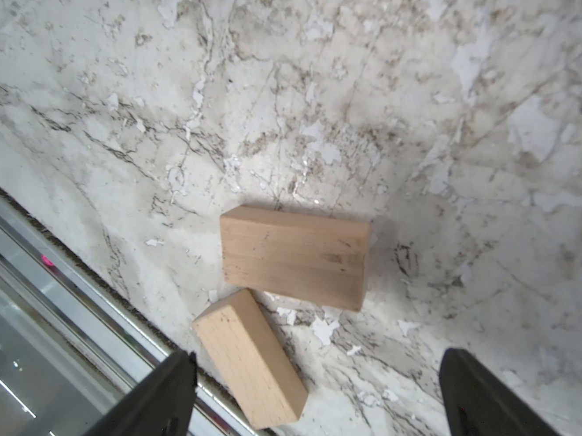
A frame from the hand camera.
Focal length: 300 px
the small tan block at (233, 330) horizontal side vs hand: Left.
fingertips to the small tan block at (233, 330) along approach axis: 1.2 in.
